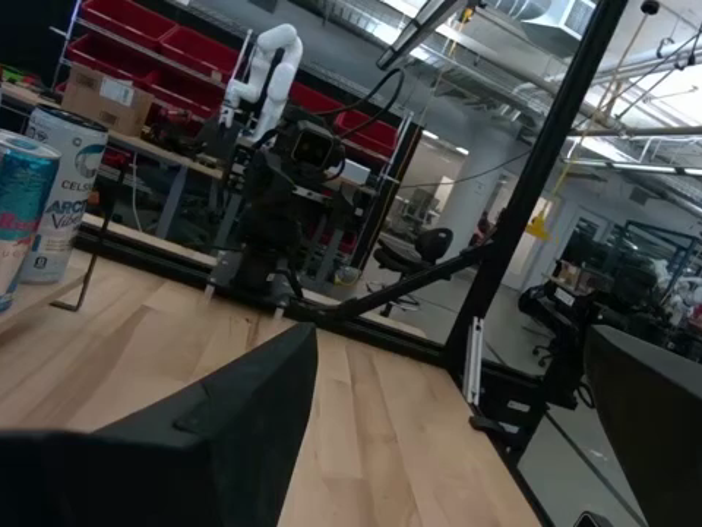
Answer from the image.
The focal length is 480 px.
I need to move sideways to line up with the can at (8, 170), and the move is 297 mm to the left.
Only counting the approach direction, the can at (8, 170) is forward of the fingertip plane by 232 mm.
